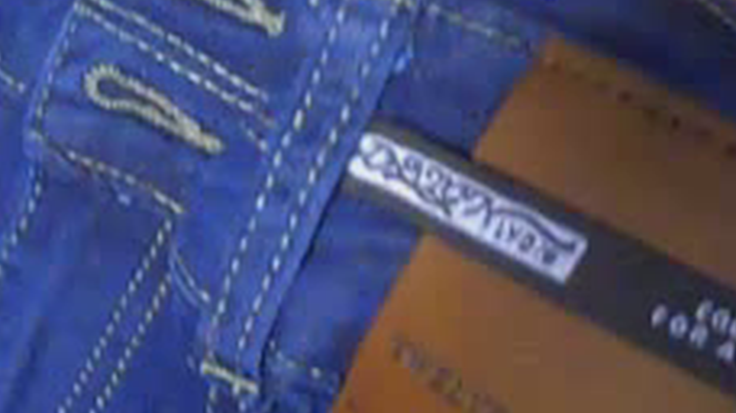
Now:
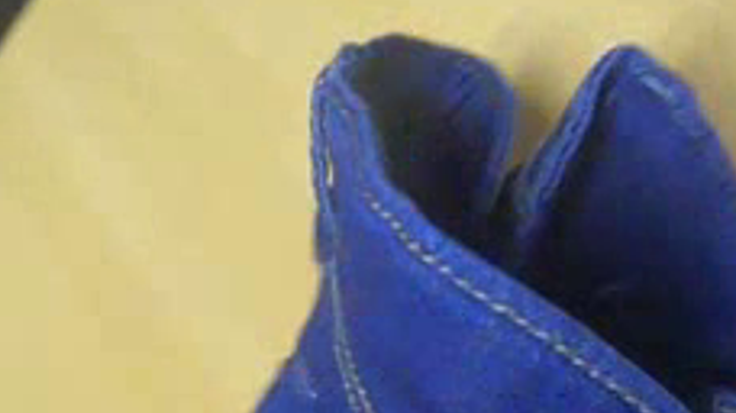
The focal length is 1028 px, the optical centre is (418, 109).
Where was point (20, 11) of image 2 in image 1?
out of view
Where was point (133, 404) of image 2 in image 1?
out of view
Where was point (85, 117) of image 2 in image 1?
out of view
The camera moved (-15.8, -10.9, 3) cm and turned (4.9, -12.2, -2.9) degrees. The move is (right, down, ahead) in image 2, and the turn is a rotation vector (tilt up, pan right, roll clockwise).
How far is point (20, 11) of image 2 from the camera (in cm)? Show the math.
In image 1: out of view, so can't triangulate
Depth by eye ≈ 47.5 cm
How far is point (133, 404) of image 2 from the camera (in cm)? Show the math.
In image 1: out of view, so can't triangulate
Depth by eye ≈ 34.8 cm
